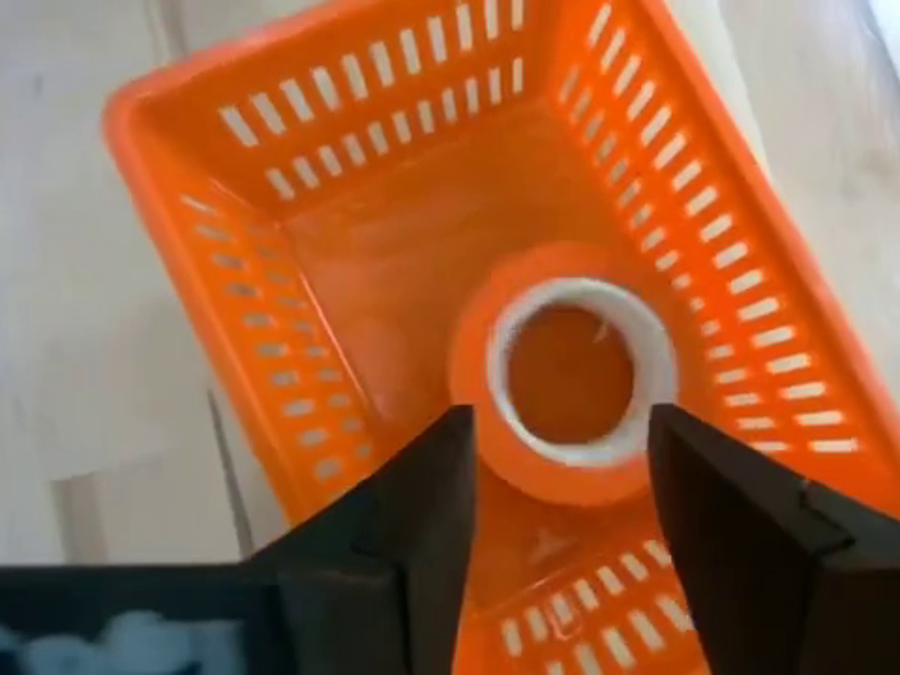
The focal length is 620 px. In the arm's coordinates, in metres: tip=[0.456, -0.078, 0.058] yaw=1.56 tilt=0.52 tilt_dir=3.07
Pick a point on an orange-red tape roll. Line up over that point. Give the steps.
Orange-red tape roll: at (559, 375)
Where the gripper would land: (555, 441)
Error right in the picture ≈ 0.004 m
Error up in the picture ≈ 0.017 m
Picture right, in the arm's axes = (cos(yaw), sin(yaw)) = (cos(1.56), sin(1.56)) = (0.011, 1.000)
Picture up, in the arm's axes = (-sin(yaw), cos(yaw)) = (-1.000, 0.011)
Move = error right × picture right + error up × picture up = 0.004 × (0.011, 1.000) + 0.017 × (-1.000, 0.011) = (-0.017, 0.004) m
Goal = tip + move = (0.456, -0.078) + (-0.017, 0.004) = (0.439, -0.074) m
Length of the move = √((-0.017)² + 0.004²) = 0.017 m
Lined up already (within 0.02 m)? 0.017 < 0.02, so yes
